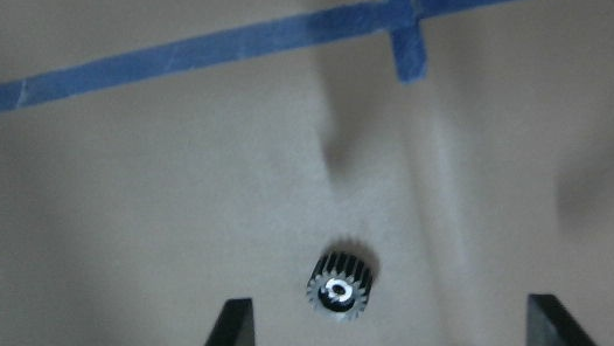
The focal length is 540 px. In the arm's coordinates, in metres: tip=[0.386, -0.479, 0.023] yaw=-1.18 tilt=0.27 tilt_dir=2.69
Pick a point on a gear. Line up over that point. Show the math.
Gear: pixel (342, 283)
Where the gripper would land: (399, 261)
Gap right in the picture ≈ -0.019 m
Gap up in the picture ≈ -0.006 m
Picture right, in the arm's axes = (cos(yaw), sin(yaw)) = (cos(-1.18), sin(-1.18)) = (0.381, -0.925)
Picture up, in the arm's axes = (-sin(yaw), cos(yaw)) = (0.925, 0.381)
Move = gap right × picture right + gap up × picture up = -0.019 × (0.381, -0.925) + (-0.006) × (0.925, 0.381) = (-0.013, 0.015) m
New position = tip + move = (0.386, -0.479) + (-0.013, 0.015) = (0.373, -0.464) m
Length of the move = √((-0.013)² + 0.015²) = 0.01985 m
Lined up already (within 0.02 m)? 0.01985 < 0.02, so yes
